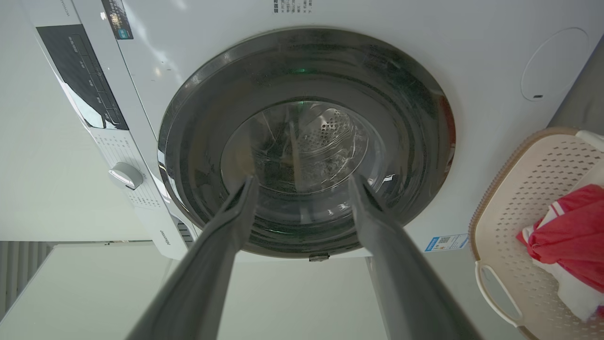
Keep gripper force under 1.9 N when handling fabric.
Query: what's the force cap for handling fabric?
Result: The cap is 1.9 N.
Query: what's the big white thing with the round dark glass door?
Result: It's a front-loading washing machine.
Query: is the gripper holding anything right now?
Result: no, nothing between the fingers
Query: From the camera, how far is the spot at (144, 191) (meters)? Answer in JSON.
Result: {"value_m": 0.474}
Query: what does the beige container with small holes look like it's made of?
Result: It looks like molded plastic.
